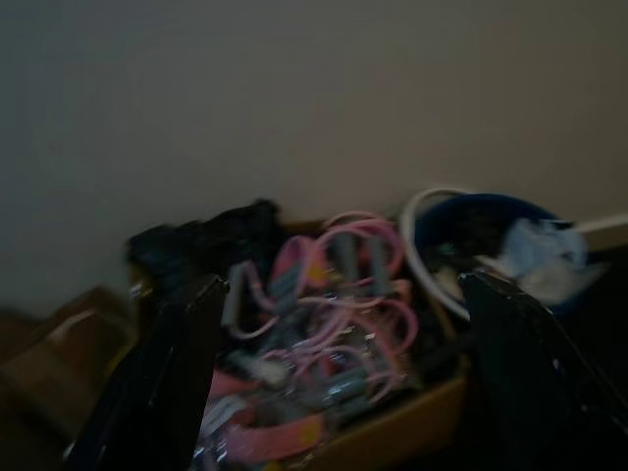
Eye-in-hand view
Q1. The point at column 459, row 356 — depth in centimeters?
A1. The point at column 459, row 356 sits about 57.9 cm away.

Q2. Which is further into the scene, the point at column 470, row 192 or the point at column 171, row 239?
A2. The point at column 470, row 192, by depth.

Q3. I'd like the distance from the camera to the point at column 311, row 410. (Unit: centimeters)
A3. Roughly 56.0 cm from the viewpoint.

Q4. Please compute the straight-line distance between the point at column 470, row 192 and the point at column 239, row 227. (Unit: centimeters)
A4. Best guess: 47.1 cm.

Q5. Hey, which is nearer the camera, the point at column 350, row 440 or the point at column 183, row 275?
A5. The closer one is the point at column 350, row 440.

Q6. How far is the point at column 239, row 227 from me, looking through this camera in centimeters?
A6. Maybe 74.1 cm.

